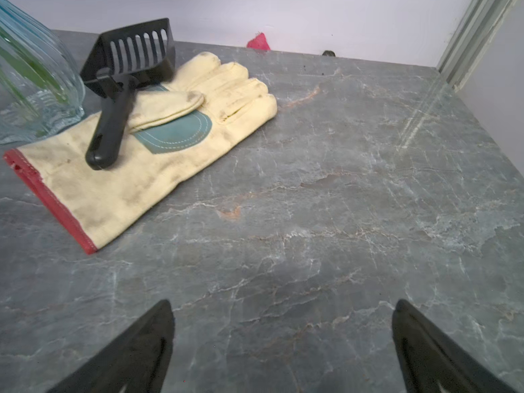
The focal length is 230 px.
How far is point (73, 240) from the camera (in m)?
0.164
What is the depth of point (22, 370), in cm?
12.2
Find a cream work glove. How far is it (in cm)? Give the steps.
Location: (190, 119)
Edges: (46, 206), (233, 62)
Apparent size = √((233 - 46)² + (206 - 62)²) = 236 px
Physical size ≈ 24.0 cm
Distance = focal length × physical size / apparent size = 230 × 24.0 / 236 = 23.4 cm
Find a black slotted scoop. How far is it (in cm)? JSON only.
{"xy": [130, 60], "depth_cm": 27.0}
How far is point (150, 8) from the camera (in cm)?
33.8
